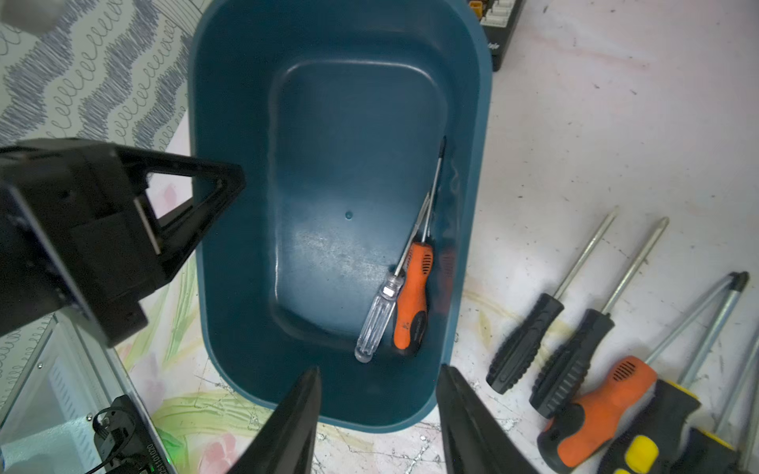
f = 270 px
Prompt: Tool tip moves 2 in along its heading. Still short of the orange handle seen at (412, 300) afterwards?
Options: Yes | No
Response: Yes

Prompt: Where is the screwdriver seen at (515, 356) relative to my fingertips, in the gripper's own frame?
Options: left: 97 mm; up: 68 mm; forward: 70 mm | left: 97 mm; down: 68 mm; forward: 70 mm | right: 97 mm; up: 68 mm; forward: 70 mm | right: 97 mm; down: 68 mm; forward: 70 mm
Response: right: 97 mm; down: 68 mm; forward: 70 mm

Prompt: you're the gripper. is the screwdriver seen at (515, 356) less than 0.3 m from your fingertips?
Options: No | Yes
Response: Yes

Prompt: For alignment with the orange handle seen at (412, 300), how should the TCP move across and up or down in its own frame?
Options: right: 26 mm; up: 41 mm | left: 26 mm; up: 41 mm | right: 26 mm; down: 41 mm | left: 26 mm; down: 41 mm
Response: right: 26 mm; down: 41 mm

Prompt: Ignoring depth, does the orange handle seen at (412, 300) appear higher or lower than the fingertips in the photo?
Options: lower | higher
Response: higher

